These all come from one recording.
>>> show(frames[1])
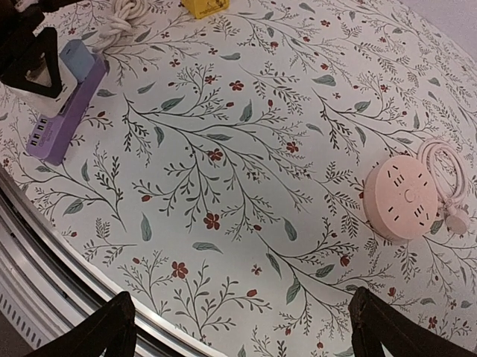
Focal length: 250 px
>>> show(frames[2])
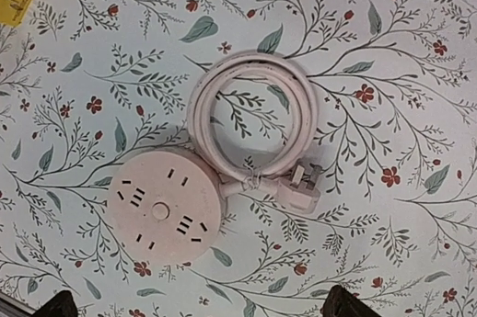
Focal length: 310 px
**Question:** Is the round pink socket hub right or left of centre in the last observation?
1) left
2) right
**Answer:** 1

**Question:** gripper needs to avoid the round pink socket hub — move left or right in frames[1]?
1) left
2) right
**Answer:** 1

